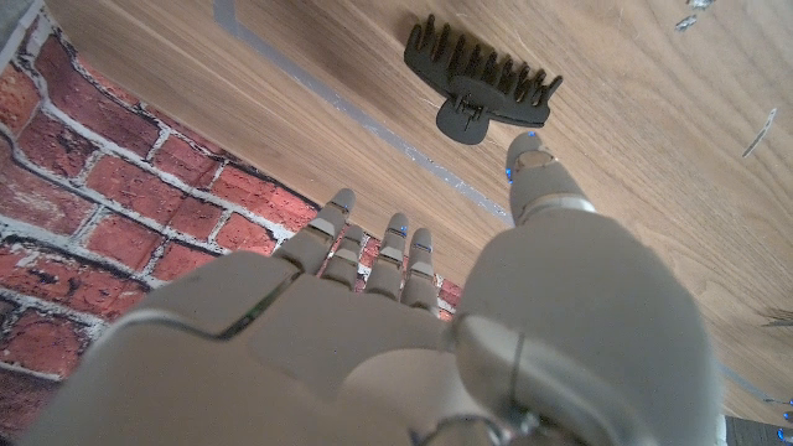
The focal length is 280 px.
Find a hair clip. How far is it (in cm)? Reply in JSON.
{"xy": [481, 82], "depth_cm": 17.3}
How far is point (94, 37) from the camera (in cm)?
34.2
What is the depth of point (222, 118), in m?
0.39
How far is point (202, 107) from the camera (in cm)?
38.5
